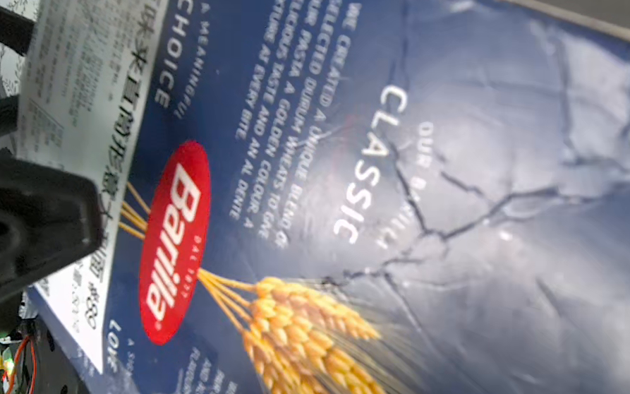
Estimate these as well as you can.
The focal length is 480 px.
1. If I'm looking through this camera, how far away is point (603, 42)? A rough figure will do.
6cm
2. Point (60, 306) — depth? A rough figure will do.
15cm
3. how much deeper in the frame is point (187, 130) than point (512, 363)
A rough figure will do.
4cm
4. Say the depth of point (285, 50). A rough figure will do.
9cm
